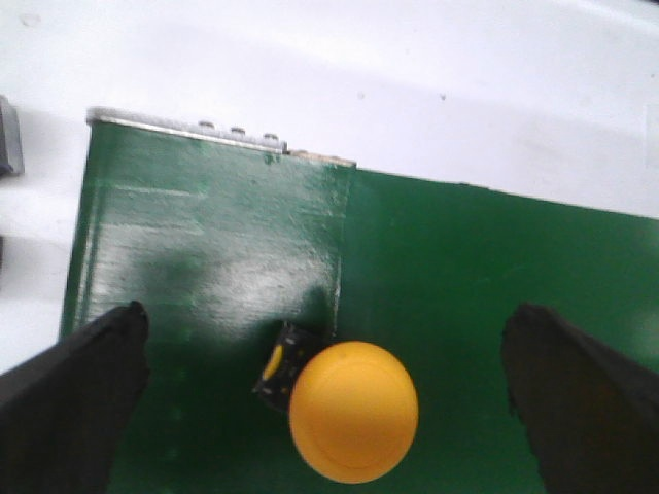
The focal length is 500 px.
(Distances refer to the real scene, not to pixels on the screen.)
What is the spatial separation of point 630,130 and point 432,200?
212 mm

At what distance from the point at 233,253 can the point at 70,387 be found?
131 millimetres

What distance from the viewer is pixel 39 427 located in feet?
0.240

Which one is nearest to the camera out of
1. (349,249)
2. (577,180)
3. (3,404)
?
(3,404)

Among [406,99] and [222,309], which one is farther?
[406,99]

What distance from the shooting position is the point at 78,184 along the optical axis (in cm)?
26.2

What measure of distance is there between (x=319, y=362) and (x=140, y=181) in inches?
4.14

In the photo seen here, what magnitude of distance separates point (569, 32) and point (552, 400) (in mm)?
333

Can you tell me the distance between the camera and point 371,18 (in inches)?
12.36

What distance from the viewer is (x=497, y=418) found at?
23.7cm

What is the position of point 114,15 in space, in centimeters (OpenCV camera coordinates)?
(-11.5, -11.1, 27.2)

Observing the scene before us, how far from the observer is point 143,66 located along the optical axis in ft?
0.898

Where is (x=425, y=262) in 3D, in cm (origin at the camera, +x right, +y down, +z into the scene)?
(4.4, 1.8, 23.4)

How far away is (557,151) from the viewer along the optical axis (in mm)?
340

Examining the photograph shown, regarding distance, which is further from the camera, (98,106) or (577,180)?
(577,180)

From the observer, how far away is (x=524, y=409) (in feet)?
0.345

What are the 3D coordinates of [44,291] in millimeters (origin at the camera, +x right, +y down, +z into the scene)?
(-142, 34, 254)

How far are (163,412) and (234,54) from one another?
0.192 metres

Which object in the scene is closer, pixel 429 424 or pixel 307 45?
pixel 429 424

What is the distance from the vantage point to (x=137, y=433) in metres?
0.196

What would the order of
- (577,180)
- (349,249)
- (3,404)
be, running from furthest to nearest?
1. (577,180)
2. (349,249)
3. (3,404)

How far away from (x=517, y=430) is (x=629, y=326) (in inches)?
3.22

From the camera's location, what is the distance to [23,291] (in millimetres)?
251
